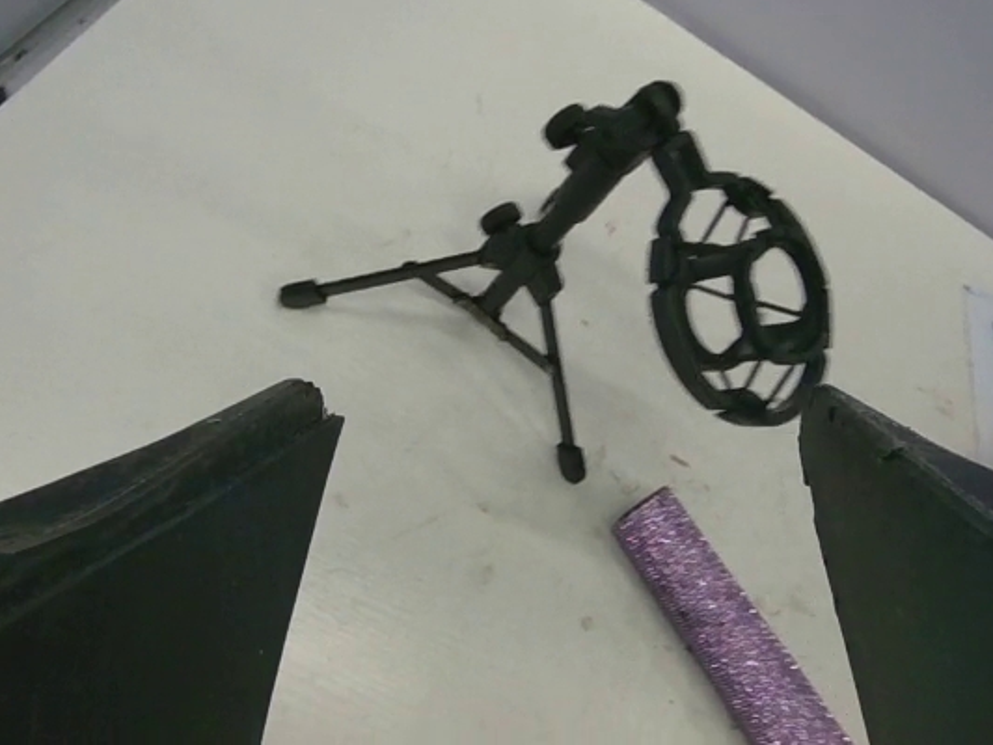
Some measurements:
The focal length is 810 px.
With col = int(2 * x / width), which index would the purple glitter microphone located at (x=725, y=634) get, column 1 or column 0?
column 1

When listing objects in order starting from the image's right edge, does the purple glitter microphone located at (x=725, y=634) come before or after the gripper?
before

